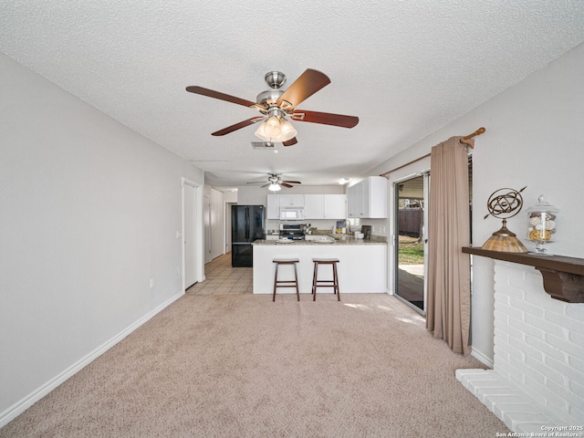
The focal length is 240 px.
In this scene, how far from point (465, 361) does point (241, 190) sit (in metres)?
6.09

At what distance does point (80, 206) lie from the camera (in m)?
2.12

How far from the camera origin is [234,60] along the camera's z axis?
1.61 metres

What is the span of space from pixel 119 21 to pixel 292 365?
2665mm

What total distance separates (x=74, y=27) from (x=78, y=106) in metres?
1.01

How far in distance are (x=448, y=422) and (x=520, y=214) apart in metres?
1.56

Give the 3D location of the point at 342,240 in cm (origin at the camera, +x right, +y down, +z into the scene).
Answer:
(100, 43, 485)

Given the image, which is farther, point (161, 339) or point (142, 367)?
point (161, 339)

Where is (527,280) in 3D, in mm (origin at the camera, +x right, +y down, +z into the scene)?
(1699, 444, 1761)

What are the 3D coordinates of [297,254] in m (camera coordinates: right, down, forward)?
(0.10, 0.61, 4.27)

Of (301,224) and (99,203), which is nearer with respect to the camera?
(99,203)

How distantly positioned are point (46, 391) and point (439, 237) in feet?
11.8

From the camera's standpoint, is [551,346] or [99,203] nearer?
[551,346]

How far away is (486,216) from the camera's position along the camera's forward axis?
205cm

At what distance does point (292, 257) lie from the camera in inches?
167

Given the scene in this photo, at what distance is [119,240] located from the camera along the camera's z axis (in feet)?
8.51

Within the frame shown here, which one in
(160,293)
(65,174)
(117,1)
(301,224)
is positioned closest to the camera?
(117,1)

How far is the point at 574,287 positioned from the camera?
140 centimetres

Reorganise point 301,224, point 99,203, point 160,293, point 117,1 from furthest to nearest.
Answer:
point 301,224 → point 160,293 → point 99,203 → point 117,1

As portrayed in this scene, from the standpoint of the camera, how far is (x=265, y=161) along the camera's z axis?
4.32m

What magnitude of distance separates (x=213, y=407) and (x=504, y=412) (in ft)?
6.25

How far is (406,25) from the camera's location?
1320 millimetres

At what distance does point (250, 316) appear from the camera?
326 centimetres
